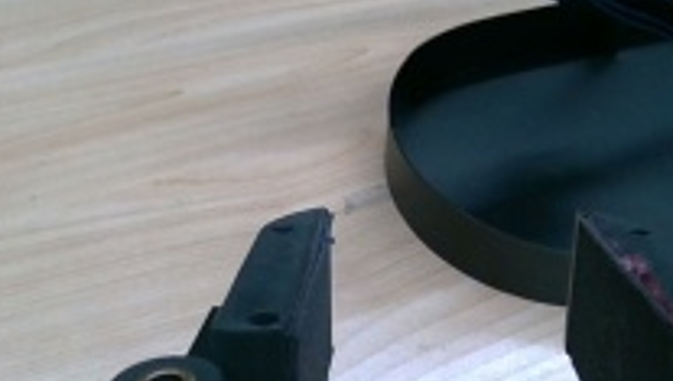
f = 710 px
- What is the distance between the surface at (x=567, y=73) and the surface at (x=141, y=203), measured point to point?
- 8.5 inches
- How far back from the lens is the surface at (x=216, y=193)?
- 11.8 inches
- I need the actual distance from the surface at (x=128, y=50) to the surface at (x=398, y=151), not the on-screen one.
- 6.6 inches
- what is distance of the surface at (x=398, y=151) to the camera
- 10.9 inches
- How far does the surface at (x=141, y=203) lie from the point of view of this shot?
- 11.6 inches
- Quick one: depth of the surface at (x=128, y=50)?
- 14.5 inches
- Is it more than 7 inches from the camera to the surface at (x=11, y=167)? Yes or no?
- yes
